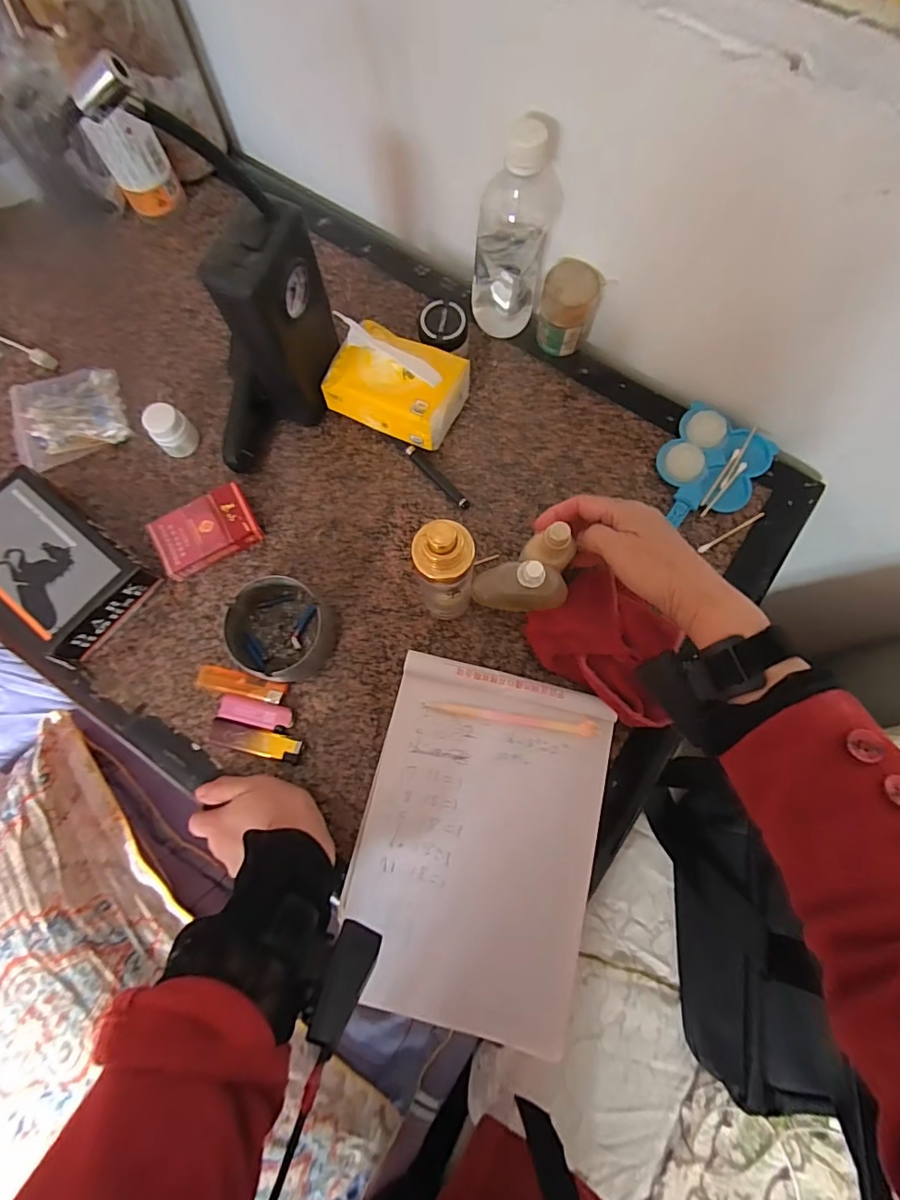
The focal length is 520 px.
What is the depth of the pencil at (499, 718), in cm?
44.9
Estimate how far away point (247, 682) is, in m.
0.46
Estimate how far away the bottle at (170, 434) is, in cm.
50.7
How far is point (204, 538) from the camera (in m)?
0.48
